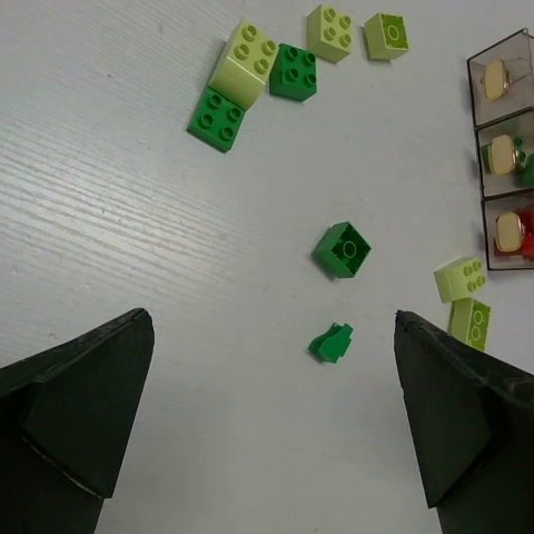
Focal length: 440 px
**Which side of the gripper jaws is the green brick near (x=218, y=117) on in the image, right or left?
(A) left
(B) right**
A

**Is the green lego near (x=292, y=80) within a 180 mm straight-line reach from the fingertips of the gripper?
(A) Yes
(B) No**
B

